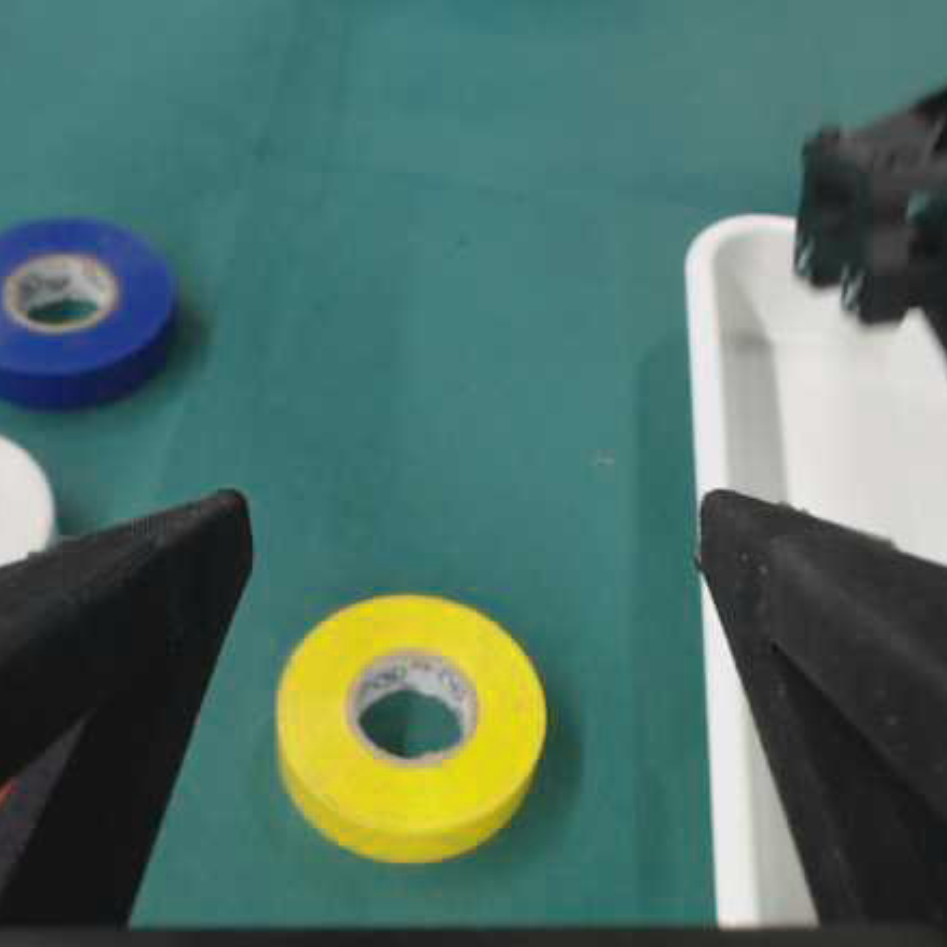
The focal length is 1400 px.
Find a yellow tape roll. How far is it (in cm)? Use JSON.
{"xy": [385, 805], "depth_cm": 35.9}
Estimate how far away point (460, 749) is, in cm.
37.4
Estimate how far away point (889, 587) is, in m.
0.111
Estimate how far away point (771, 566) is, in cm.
12.8
